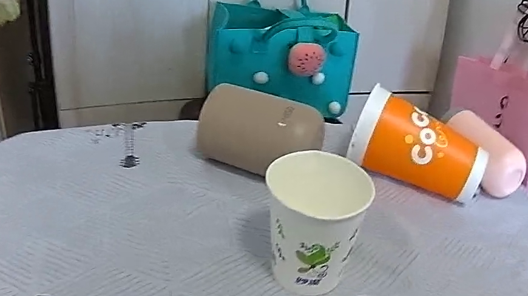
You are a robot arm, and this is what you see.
Query: The beige cylinder-shaped container at (245,128) or the white paper cup at (322,194), which one's closer? Answer in JSON.
Result: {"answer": "white paper cup"}
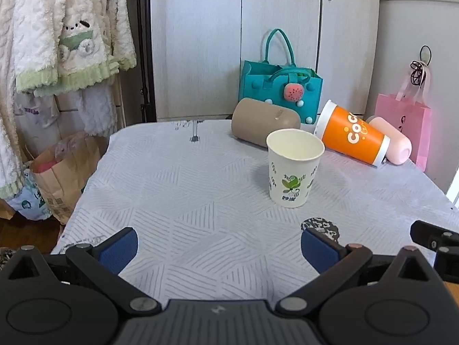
Query: The teal bag at (263,81) or the paper cup at (296,150), which one's closer? Answer in JSON.
Result: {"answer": "paper cup"}
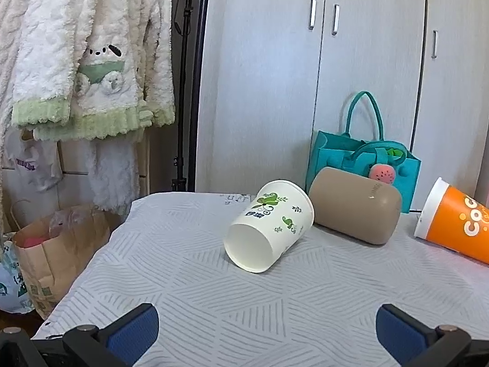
Query: The white paper cup at (281,214) or the teal felt bag, which one's closer? Answer in JSON.
Result: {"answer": "white paper cup"}
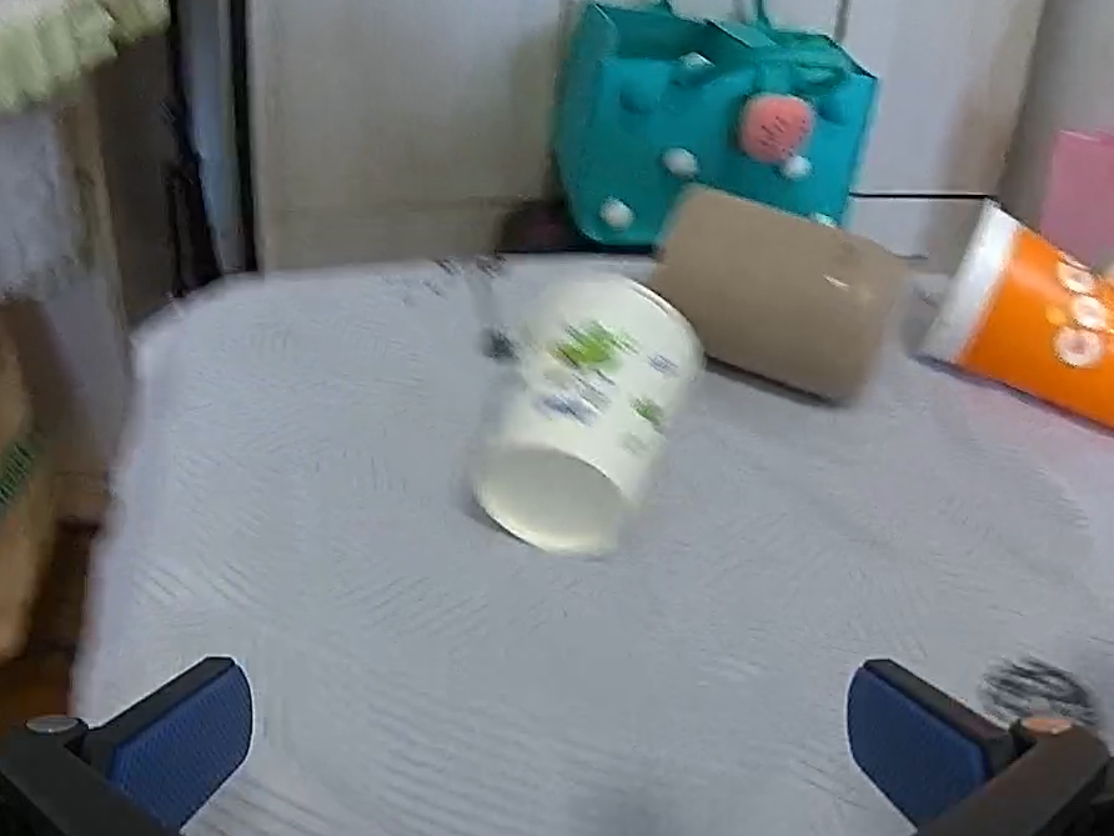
Query: The teal felt bag or the brown cup at (788,300), which one's closer? Answer in JSON.
Result: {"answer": "brown cup"}
